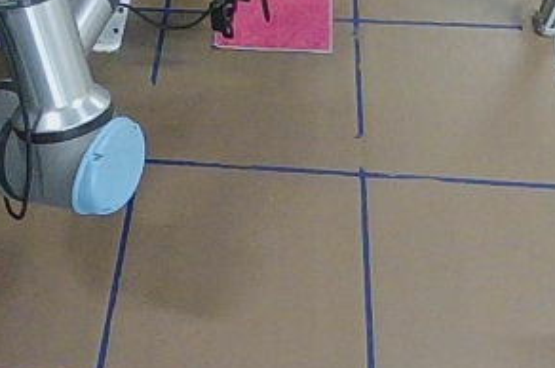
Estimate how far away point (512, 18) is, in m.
1.468
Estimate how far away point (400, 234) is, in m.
1.165
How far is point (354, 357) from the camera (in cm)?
104.1
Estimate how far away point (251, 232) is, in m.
1.167
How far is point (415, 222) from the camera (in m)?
1.176
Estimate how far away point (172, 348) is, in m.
1.050
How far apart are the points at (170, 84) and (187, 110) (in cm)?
7.7
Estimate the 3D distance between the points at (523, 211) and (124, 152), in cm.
72.7
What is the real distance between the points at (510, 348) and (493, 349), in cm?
2.5
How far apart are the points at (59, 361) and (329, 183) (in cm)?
53.5
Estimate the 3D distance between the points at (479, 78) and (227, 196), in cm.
56.7
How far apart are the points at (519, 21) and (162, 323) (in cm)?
97.1
